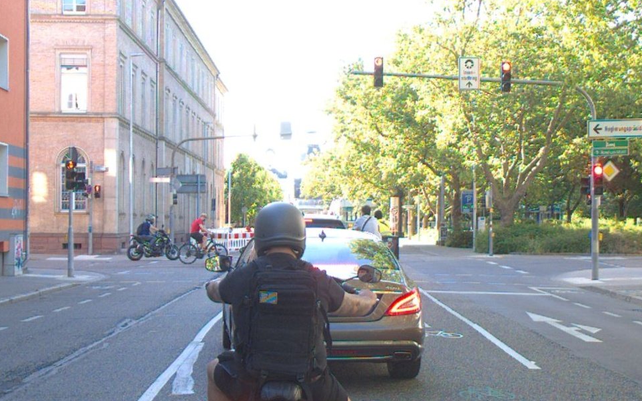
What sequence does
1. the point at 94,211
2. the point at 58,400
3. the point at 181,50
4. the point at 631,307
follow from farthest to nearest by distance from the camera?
the point at 181,50 → the point at 94,211 → the point at 631,307 → the point at 58,400

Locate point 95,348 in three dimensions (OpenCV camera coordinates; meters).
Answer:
(-2.83, 1.77, 13.51)

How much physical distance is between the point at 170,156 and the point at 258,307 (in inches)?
2345

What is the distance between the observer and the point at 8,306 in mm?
20582

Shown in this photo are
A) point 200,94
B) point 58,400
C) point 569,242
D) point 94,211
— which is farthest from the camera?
point 200,94

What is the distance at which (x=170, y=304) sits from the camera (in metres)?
21.0

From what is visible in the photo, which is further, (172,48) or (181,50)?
(181,50)

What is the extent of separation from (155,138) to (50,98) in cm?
1172

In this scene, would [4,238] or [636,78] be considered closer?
[4,238]

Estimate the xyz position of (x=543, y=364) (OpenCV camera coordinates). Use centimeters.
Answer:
(246, 172, 1184)

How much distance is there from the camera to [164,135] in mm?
60908

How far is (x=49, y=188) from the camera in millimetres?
48339

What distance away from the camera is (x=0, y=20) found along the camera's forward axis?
94.5 feet

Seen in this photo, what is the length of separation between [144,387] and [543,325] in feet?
27.2

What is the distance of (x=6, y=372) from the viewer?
11488mm

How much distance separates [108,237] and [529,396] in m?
40.3

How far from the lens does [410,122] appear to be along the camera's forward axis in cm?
6978

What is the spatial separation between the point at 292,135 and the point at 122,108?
26.8ft

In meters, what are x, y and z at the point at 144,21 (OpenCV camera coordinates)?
(-9.31, -8.94, 56.82)

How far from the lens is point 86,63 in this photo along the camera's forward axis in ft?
159

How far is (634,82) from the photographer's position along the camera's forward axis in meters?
50.9

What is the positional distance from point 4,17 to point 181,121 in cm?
4073

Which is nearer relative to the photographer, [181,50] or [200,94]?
[181,50]
